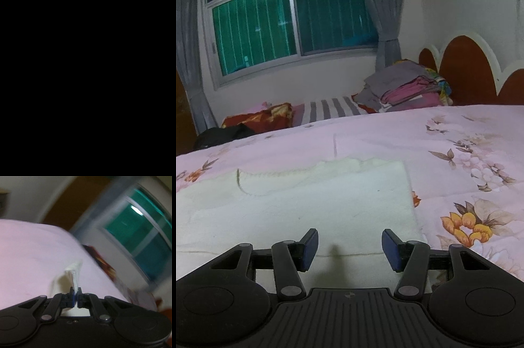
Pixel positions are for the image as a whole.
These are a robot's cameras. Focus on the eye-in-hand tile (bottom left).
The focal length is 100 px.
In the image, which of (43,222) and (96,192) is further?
(43,222)

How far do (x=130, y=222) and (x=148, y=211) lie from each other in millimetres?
493

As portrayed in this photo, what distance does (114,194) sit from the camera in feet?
4.49

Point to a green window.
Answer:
(144,231)

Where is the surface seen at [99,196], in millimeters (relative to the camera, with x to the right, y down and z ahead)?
(274, -1171, 1466)

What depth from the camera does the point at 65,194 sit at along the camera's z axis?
1680mm

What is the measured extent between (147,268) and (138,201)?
1.33 metres

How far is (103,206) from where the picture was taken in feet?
4.87

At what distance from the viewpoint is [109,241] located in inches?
68.69

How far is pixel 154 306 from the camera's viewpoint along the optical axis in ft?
4.04

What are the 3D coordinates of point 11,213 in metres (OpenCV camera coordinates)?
(-1.364, -0.953, 1.286)

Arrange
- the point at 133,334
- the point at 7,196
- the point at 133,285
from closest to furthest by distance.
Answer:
the point at 133,334, the point at 7,196, the point at 133,285

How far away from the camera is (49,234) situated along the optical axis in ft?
1.11

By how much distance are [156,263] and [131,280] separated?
0.66m

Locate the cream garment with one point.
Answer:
[74, 276]

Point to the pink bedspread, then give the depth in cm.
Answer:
[12, 255], 15.9 cm

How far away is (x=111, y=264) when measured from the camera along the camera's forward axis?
71.65 inches

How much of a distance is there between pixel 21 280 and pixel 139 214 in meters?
2.02

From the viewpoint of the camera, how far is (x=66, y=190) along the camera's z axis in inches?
65.00
